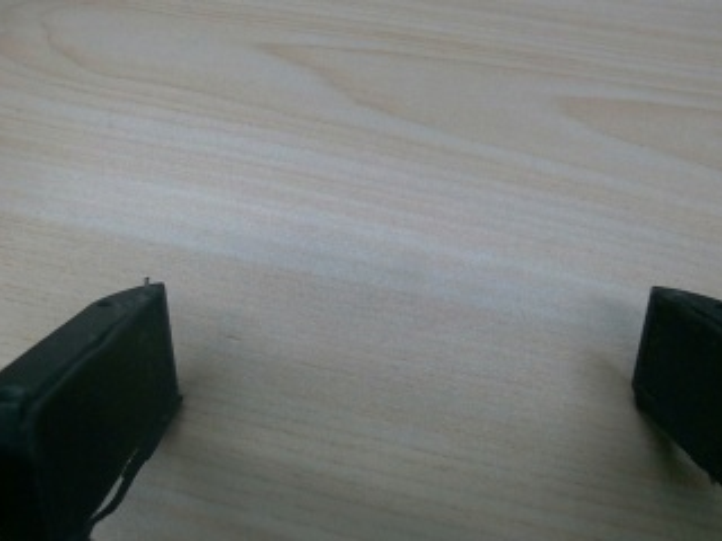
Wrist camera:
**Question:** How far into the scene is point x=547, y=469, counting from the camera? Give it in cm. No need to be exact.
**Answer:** approx. 9cm

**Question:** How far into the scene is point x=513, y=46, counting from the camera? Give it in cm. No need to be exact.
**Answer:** approx. 14cm

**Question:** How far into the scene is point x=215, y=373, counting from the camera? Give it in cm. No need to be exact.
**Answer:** approx. 10cm

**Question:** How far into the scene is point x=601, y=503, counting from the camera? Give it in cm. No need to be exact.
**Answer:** approx. 9cm

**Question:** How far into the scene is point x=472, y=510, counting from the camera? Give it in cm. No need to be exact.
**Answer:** approx. 9cm

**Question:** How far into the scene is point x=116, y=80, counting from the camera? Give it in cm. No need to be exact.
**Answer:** approx. 14cm

